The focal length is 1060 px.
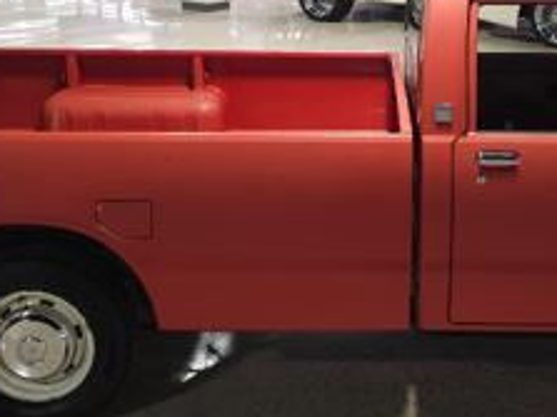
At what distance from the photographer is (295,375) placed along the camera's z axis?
4381 millimetres

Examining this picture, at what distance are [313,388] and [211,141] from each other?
1183mm

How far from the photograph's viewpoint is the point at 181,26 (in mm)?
13682

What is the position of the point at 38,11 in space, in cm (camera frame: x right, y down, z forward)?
(-328, -273, 1494)

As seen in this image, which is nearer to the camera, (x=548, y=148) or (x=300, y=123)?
(x=548, y=148)

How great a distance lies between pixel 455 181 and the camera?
3.60 meters

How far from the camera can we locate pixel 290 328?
387cm

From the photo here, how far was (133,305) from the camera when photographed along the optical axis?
397 centimetres

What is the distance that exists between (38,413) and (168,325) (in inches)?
22.8

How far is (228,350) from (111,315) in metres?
0.87

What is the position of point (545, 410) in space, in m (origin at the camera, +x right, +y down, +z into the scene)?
(1.01, 0.77, 4.01)

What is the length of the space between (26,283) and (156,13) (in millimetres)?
11294

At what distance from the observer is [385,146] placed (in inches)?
141

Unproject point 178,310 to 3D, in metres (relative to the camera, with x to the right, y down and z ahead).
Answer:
(-0.34, 0.35, 3.86)

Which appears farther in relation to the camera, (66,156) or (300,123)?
(300,123)

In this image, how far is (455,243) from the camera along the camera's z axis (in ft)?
12.1

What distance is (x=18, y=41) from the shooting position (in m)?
12.7

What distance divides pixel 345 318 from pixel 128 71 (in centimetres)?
197

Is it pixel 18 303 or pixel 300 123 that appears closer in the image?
pixel 18 303

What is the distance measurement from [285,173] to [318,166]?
0.11m

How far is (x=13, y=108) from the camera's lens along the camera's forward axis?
207 inches
